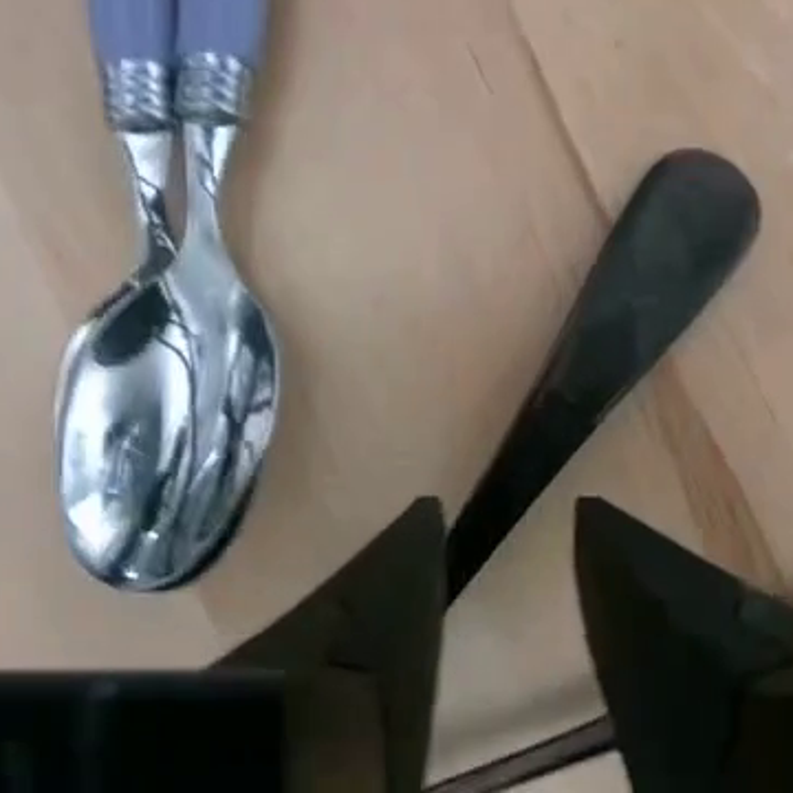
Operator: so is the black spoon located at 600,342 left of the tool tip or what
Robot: no
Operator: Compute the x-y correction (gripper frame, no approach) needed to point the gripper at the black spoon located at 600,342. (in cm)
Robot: Shift 1.1 centimeters right and 2.6 centimeters up.
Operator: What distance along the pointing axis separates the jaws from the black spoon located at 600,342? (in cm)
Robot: About 0.7 centimeters along the axis.
